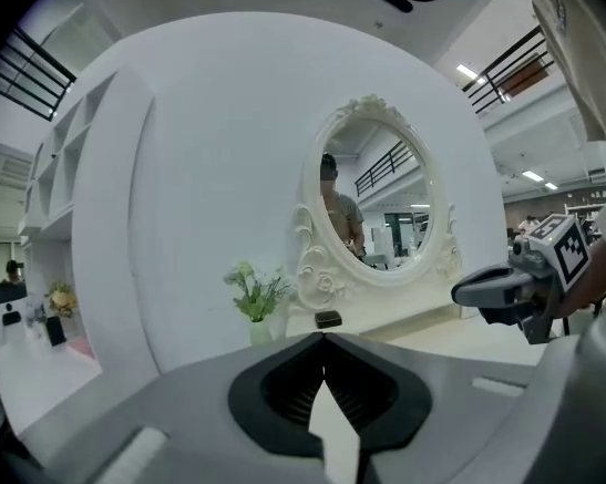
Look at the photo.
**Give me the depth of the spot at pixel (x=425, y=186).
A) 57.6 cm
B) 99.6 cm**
A

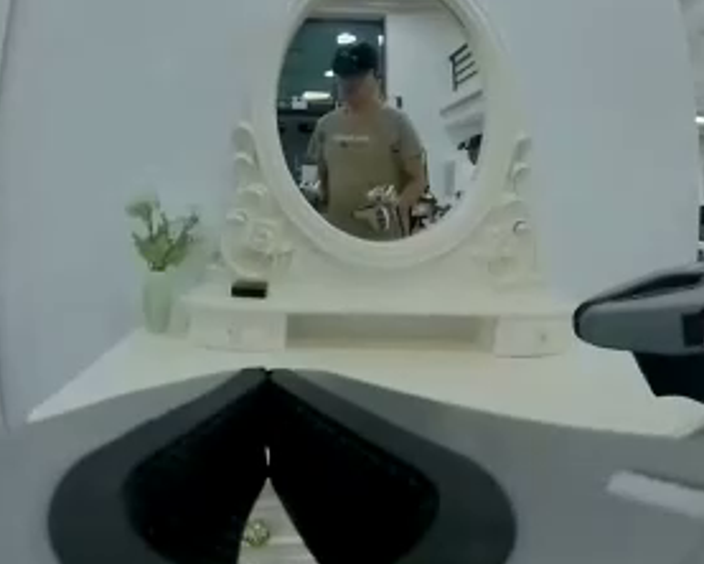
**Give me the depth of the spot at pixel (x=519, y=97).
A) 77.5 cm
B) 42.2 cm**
A

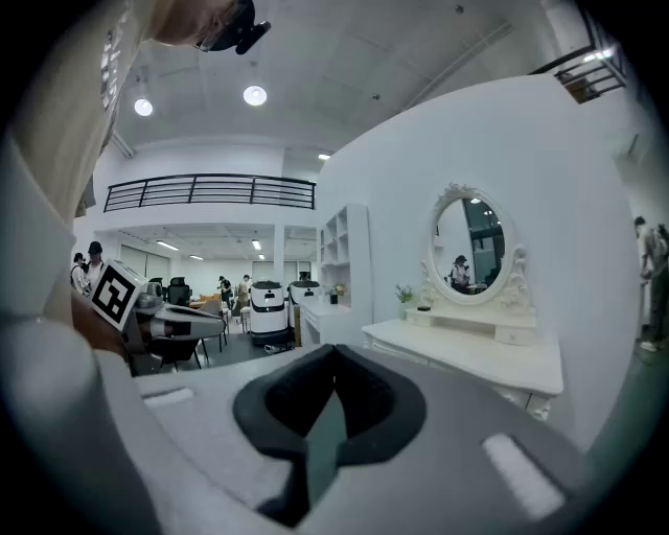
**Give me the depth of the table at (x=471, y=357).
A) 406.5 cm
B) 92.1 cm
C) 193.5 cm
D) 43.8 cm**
D

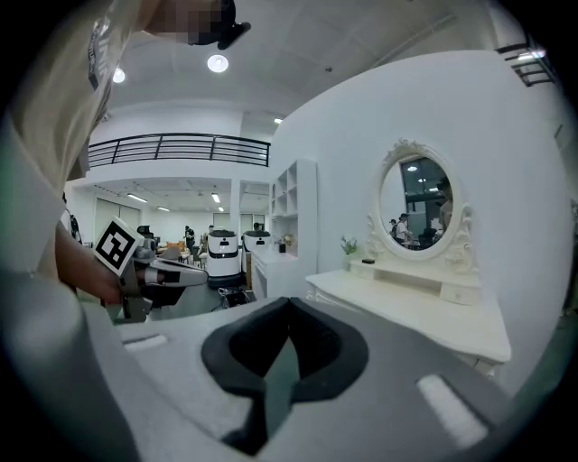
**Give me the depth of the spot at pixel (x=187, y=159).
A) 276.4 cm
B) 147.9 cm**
A

